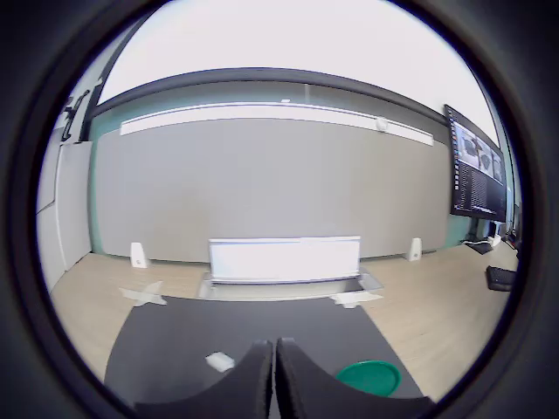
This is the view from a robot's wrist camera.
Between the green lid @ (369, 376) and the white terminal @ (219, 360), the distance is 180 mm.
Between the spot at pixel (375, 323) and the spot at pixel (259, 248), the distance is 278 mm.
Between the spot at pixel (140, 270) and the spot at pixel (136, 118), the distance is 348 mm.
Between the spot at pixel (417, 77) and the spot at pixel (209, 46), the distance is 582 mm.
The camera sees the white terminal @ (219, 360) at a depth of 231 mm.
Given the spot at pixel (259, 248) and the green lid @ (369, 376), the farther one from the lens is the spot at pixel (259, 248).
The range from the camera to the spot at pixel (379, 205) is 521 mm.
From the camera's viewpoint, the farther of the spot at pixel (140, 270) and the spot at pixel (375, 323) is the spot at pixel (140, 270).
